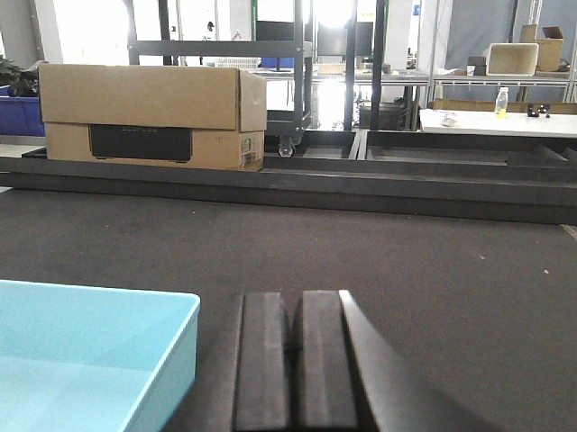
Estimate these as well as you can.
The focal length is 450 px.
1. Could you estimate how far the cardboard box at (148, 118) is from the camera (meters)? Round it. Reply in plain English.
The estimated depth of the cardboard box at (148, 118) from the camera is 1.04 m.
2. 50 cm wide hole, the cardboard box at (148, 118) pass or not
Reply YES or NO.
YES.
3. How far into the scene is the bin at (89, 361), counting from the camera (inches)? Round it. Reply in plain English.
The bin at (89, 361) lies at roughly 20 in from the camera.
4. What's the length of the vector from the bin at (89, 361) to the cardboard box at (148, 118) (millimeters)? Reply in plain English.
distance from the bin at (89, 361) to the cardboard box at (148, 118) is roughly 660 mm
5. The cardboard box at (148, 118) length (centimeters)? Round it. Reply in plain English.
The object referred to as the cardboard box at (148, 118) is roughly 54 cm long.
